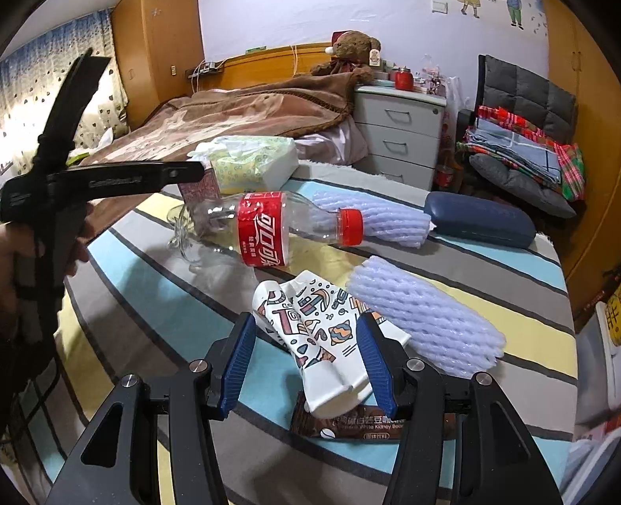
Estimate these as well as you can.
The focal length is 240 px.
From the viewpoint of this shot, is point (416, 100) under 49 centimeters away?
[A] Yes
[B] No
[B]
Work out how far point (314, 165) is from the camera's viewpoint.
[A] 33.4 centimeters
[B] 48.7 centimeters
[A]
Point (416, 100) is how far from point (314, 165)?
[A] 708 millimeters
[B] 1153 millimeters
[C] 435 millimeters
[A]
